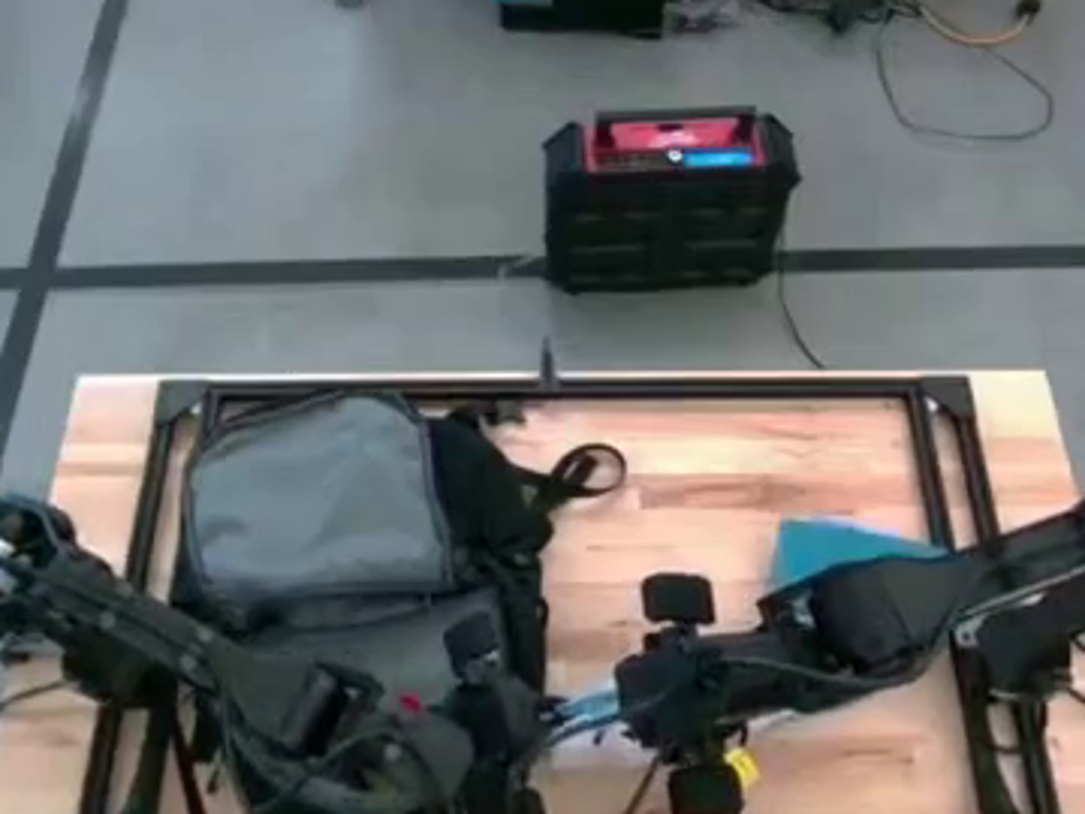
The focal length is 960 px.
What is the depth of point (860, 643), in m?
0.591
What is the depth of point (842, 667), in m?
0.602
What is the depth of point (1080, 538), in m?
0.615
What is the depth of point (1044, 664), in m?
0.876
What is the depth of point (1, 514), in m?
0.685
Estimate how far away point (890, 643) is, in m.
0.585
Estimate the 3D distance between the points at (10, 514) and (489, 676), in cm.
36.5
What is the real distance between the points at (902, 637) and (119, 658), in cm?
69.3
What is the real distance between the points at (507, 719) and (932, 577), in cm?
31.2
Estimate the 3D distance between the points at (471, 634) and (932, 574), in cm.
36.2
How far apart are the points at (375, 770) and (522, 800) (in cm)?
13.4
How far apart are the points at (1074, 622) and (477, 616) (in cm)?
49.3
